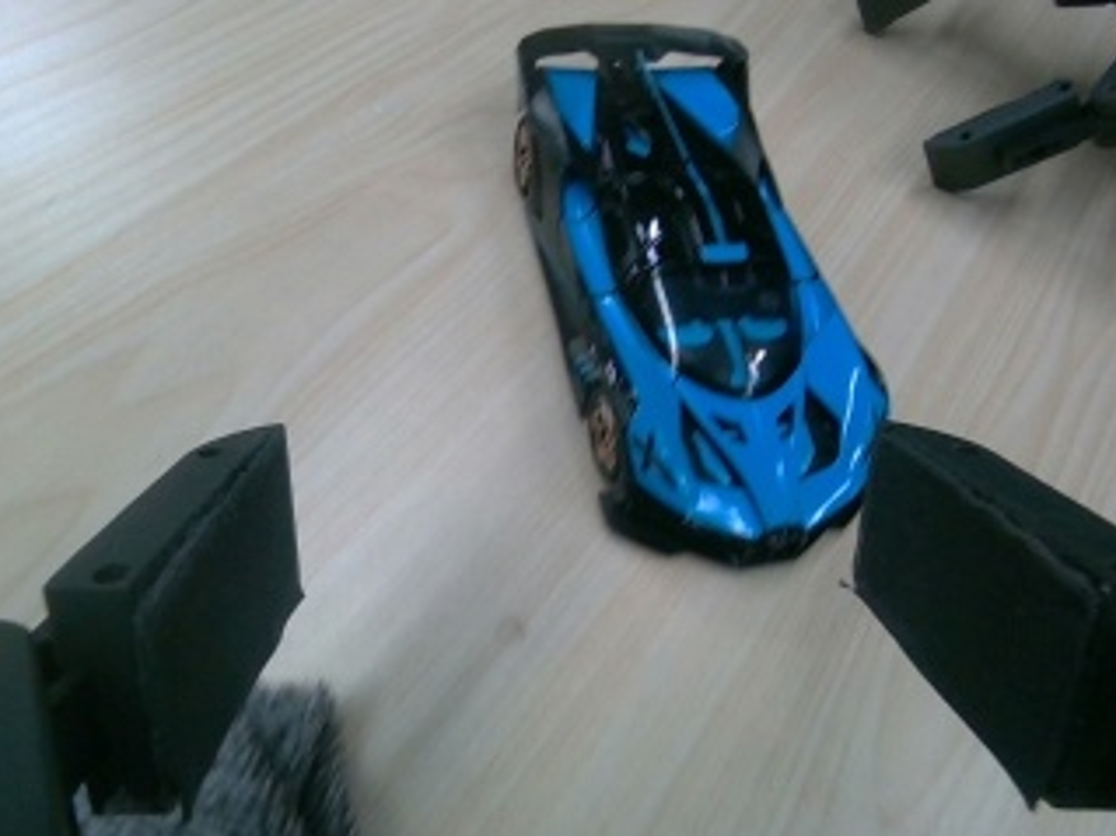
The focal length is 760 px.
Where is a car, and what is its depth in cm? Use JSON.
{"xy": [729, 386], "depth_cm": 17.0}
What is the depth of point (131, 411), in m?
0.172
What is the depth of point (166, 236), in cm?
19.7
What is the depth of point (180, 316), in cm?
18.6
